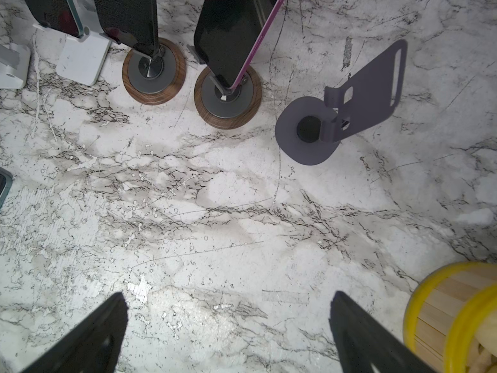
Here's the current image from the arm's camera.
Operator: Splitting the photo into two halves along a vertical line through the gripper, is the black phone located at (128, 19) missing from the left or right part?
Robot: Right
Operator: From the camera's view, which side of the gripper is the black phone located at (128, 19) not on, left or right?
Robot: Right
